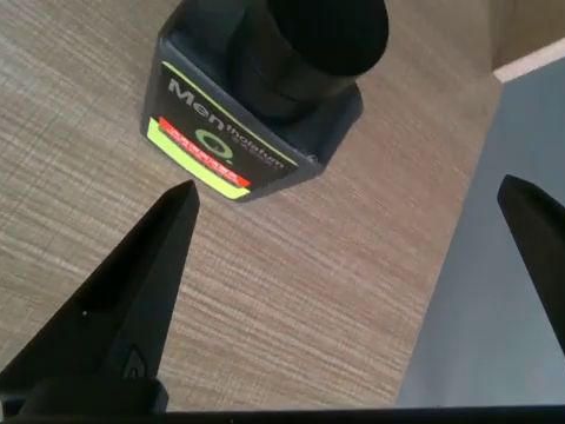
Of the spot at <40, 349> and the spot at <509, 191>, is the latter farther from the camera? yes
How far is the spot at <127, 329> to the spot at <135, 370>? 1.0 centimeters
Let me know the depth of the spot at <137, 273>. 8.7 centimeters
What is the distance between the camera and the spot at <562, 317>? 8.8 centimeters
